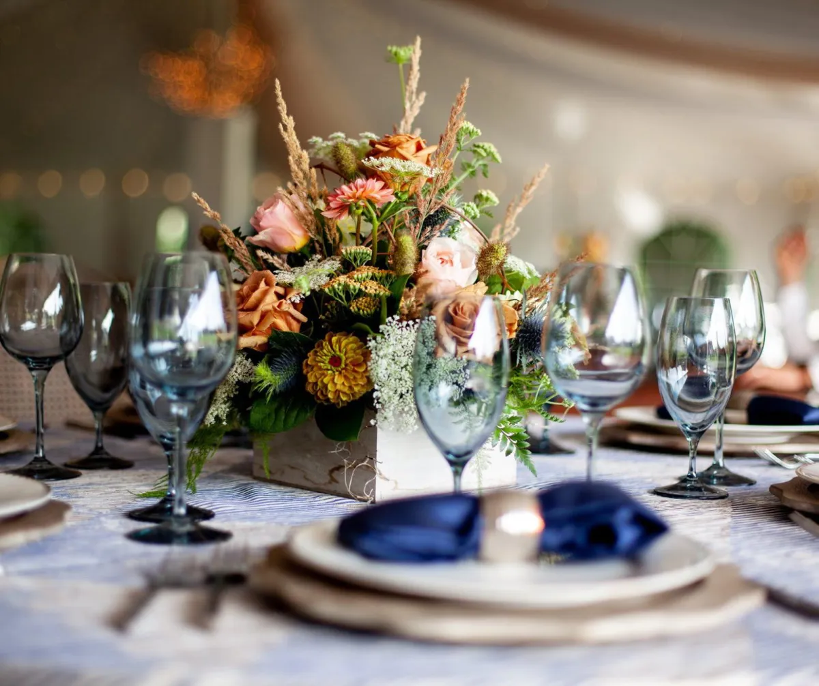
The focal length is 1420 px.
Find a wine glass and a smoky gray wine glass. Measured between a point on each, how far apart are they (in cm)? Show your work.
Wine glass: at (184, 360), depth ~ 104.6 cm
Smoky gray wine glass: at (102, 363), depth ~ 145.7 cm
Gap in the image plane ~ 15.0 cm
Depth gap = 145.7 - 104.6 = 41.1 cm
Total distance = sqrt(gap in the image plane**2 + depth gap**2) = sqrt(15.0**2 + 41.1**2) = 43.8 cm
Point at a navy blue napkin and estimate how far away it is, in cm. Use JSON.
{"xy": [461, 526], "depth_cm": 91.4}
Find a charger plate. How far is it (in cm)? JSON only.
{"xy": [507, 620], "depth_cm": 82.2}
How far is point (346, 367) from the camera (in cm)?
124.6
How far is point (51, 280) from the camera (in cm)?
134.4
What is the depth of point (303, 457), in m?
1.34
